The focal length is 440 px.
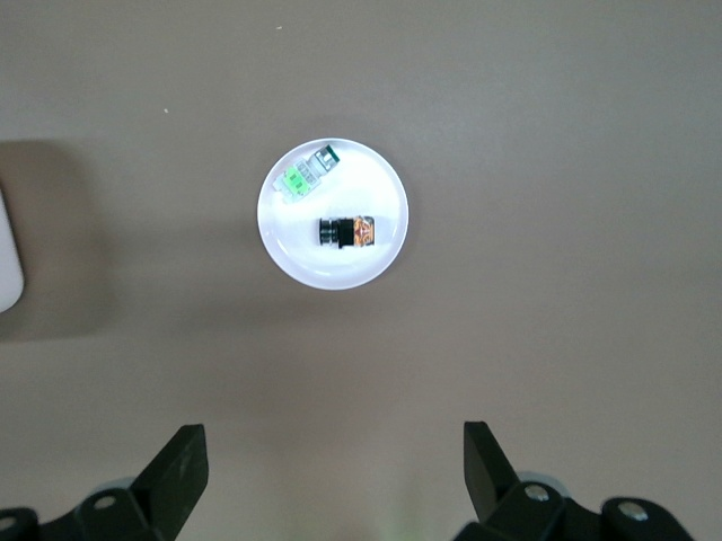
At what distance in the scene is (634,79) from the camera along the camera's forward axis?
51.1 centimetres

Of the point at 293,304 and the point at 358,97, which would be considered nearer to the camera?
the point at 358,97

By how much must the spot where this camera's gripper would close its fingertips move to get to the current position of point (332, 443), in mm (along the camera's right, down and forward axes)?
(-34, 185, 459)

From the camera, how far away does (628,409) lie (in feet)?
1.993

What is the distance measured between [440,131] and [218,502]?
0.612 metres

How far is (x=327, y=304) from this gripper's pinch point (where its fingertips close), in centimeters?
41.4

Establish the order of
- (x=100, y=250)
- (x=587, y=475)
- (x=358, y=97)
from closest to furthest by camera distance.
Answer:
(x=358, y=97) → (x=100, y=250) → (x=587, y=475)

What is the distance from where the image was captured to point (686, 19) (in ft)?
1.628

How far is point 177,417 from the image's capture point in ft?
2.016

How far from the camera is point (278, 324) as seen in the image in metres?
0.583

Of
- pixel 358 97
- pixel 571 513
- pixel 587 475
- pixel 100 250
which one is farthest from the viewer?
pixel 587 475

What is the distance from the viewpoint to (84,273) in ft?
1.865

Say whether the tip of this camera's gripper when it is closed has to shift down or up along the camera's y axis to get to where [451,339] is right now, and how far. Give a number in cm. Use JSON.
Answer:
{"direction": "down", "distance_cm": 3.1}

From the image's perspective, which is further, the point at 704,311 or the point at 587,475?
the point at 587,475

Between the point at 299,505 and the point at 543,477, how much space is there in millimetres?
361

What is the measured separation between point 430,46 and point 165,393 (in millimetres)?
569

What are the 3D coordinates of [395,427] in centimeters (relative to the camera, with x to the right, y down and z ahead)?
(4.5, 22.0, 61.6)

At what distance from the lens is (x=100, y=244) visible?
22.04 inches

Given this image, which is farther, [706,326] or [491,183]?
[706,326]

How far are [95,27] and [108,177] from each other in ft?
0.560

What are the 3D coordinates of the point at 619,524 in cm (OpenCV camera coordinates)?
(5.4, 5.3, 9.1)

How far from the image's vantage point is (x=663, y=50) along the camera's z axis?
0.504 metres

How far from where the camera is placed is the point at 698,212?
54.5 centimetres

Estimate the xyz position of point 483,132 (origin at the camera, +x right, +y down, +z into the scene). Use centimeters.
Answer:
(14.5, -16.9, 52.6)

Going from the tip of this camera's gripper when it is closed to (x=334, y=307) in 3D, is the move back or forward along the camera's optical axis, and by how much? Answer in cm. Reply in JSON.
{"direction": "forward", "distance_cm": 41.3}

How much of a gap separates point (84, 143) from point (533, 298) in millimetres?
599

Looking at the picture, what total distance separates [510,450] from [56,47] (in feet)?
2.558
